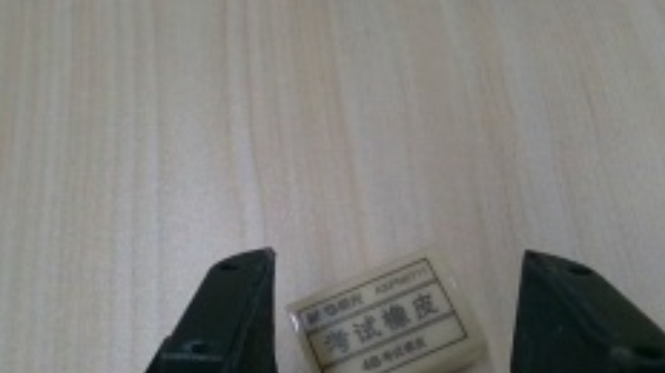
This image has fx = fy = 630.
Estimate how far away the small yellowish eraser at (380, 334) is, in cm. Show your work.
True span ≈ 3.1 cm
Edges: (310, 363), (461, 301)
Span in the image = sqrt((461 - 310)^2 + (363 - 301)^2) = 163 px
Distance from the camera = focal length * true span / span in the image = 630 * 3.1 / 163 = 12.0 cm
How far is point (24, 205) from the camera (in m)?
0.15
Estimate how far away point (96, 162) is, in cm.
15.1
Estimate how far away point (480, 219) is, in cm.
13.7
